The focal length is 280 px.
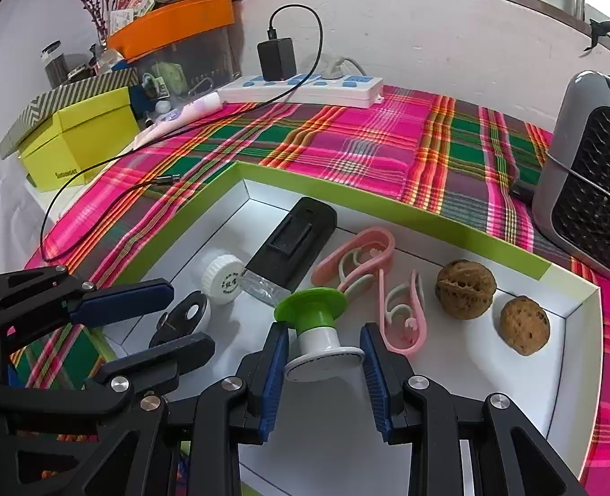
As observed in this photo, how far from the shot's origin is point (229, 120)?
13.15 inches

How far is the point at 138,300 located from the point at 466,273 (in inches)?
6.33

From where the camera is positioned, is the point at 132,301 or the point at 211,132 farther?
the point at 211,132

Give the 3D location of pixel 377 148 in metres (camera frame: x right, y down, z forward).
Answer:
(0.065, -0.091, 0.235)

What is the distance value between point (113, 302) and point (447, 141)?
0.989ft

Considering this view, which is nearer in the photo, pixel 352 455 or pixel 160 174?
pixel 352 455

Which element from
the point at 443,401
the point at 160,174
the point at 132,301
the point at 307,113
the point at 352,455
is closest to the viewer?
the point at 443,401

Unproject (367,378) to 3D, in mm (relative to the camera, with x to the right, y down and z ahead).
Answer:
(23, 49, 93)

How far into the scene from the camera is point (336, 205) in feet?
0.520

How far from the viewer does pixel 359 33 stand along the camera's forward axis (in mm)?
369

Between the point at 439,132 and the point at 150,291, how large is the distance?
29.4cm

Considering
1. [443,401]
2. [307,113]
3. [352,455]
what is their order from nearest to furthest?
[443,401], [352,455], [307,113]

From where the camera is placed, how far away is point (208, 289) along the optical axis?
0.426 feet

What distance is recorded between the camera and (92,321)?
0.335 feet

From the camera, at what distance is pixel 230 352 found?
0.129m

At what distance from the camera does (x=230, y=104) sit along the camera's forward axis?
15.09 inches

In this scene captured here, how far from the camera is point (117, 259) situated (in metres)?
0.190

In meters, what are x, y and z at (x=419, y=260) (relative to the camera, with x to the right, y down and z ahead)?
(0.065, 0.006, 0.147)

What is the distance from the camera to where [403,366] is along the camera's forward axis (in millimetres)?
84

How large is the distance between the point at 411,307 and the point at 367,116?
0.249 m

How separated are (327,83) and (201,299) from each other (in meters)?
0.318

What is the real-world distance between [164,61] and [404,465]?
0.602 m

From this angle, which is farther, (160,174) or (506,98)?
(506,98)
